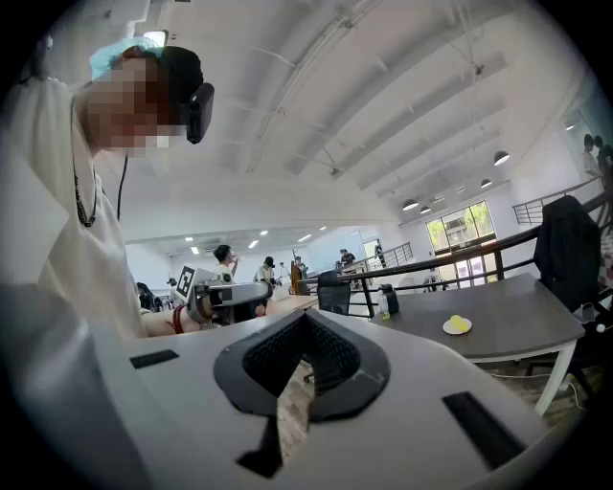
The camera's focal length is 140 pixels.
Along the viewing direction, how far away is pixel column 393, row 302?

81.8 cm

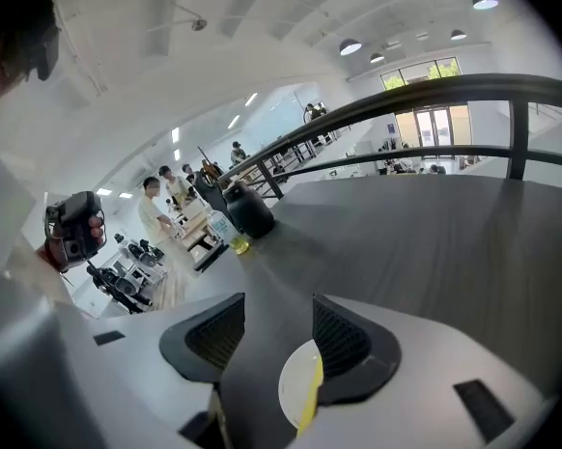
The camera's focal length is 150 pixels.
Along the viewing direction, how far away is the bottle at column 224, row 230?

47.8 cm

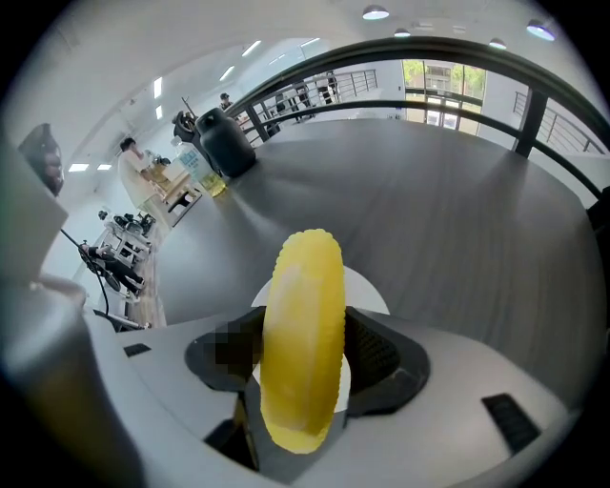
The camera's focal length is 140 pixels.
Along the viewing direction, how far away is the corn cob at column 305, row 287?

9.7 cm

